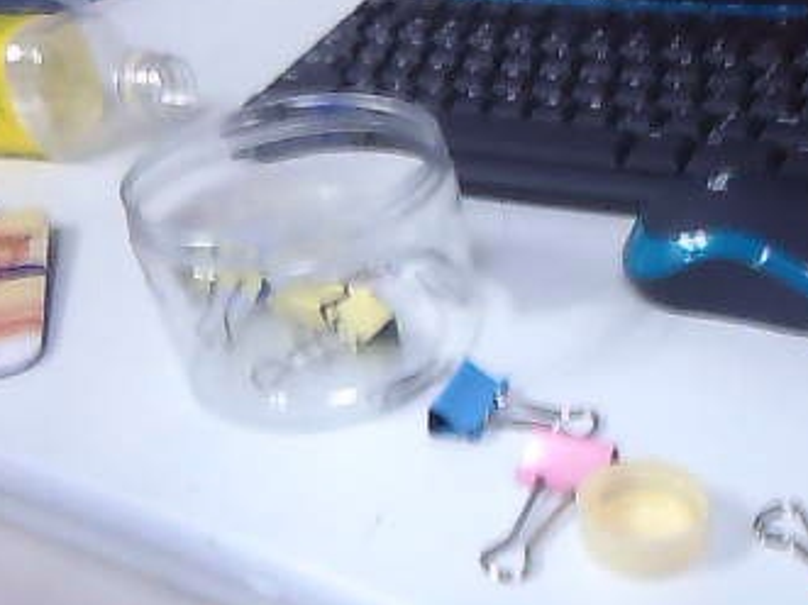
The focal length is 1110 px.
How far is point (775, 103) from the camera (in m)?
0.425
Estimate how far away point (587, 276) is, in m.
0.388
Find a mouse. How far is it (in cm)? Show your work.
Position in the image: (784, 254)
Opposite edges: (766, 322), (791, 181)
Apparent size = √((791 − 766)² + (322 − 181)²) = 143 px
True size ≈ 4.5 cm
Depth = focal length × true size / apparent size = 1110 × 4.5 / 143 = 34.9 cm
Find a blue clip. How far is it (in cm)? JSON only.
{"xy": [474, 403], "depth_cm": 32.6}
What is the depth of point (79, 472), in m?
0.333
